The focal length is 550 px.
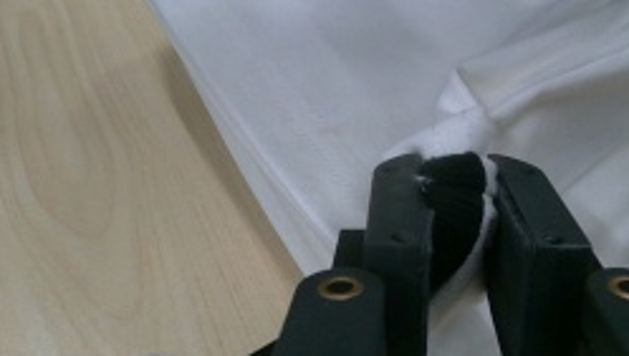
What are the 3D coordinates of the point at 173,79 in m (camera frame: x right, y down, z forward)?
(-0.049, -0.035, 0.202)

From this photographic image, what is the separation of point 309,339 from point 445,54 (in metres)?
0.131

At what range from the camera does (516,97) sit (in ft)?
0.398

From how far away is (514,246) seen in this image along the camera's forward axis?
7.8 cm

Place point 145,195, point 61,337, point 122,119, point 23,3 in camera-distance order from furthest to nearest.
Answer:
point 23,3 → point 122,119 → point 145,195 → point 61,337

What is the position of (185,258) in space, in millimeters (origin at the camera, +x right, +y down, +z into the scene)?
(-35, 22, 160)

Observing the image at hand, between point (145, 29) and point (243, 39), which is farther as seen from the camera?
point (145, 29)

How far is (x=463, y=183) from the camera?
0.298 ft

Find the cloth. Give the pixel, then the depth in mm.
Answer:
(498, 1), 174 mm

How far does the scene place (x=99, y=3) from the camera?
0.238 m

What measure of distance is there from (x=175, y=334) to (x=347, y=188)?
0.189 ft

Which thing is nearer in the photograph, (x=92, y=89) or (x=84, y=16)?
(x=92, y=89)

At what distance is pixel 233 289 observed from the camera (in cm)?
15.1

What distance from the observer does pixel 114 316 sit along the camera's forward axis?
155 millimetres

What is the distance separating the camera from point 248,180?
169mm

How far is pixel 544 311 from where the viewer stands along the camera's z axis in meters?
0.071

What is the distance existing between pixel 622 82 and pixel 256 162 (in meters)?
0.105

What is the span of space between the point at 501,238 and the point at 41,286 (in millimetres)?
134
